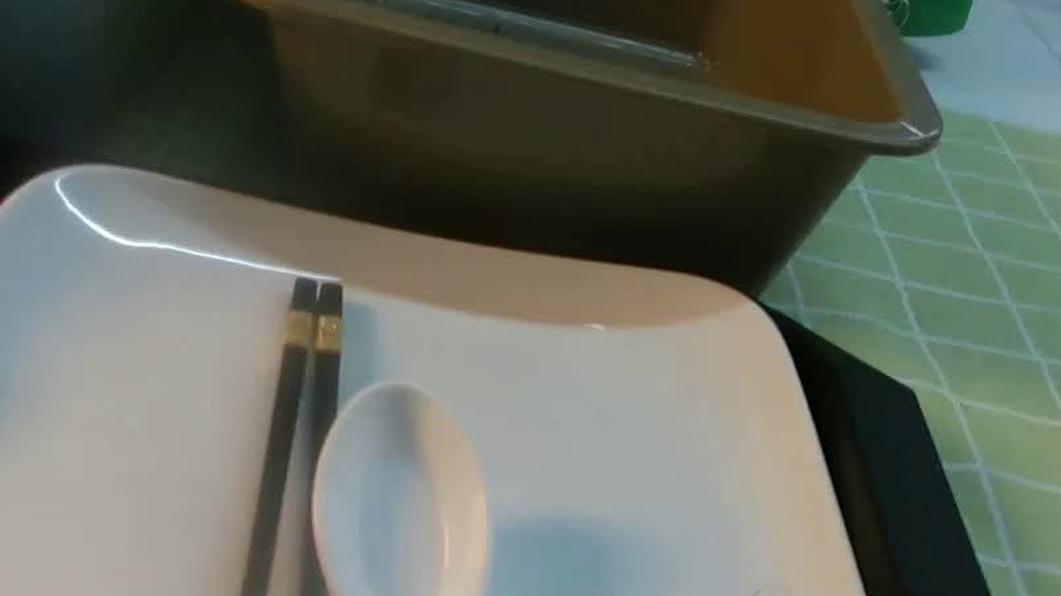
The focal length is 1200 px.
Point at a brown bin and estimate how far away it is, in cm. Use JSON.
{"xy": [603, 76], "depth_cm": 35.5}
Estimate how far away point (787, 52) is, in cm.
52.7
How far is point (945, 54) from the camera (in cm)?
73.3
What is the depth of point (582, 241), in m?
0.414
